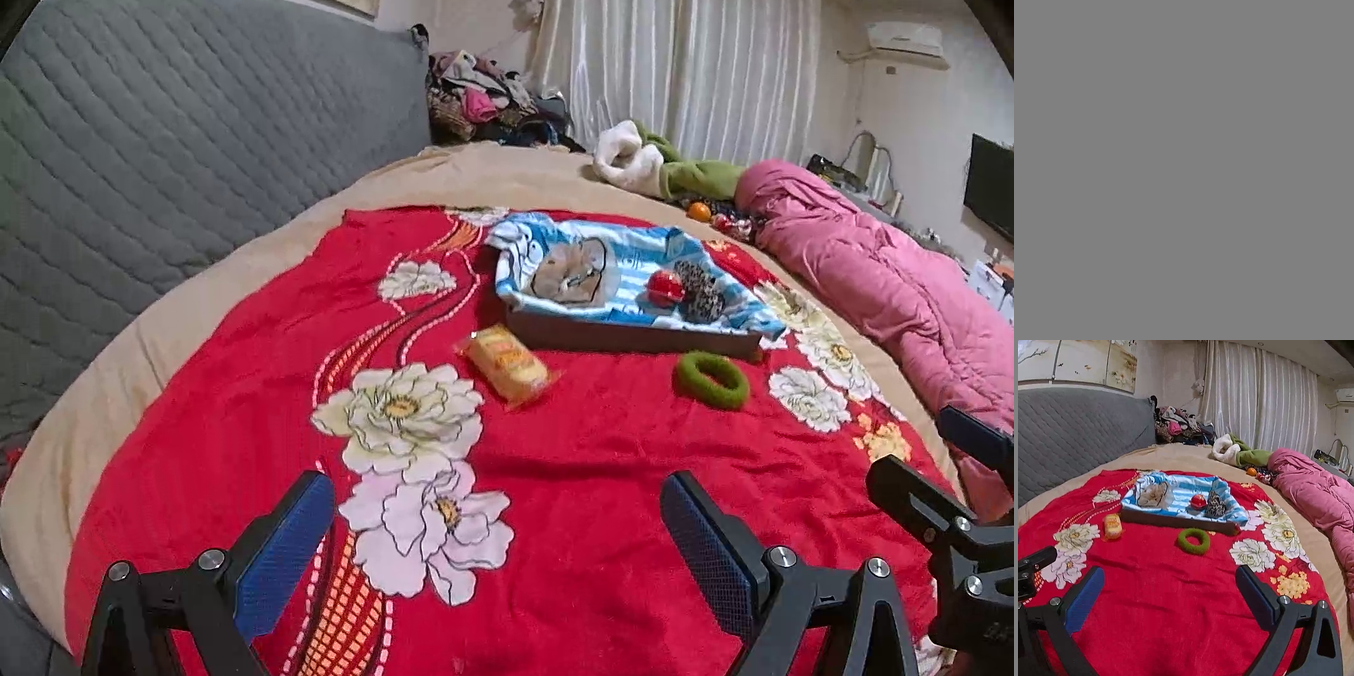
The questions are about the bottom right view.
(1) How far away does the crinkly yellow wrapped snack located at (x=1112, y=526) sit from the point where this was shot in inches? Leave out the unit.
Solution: 13.3
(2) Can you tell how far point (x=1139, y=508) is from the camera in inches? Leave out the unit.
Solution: 15.5
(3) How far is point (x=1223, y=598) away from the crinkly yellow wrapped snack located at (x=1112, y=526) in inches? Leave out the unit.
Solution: 11.0
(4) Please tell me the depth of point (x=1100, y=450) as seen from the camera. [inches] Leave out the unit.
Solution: 36.1
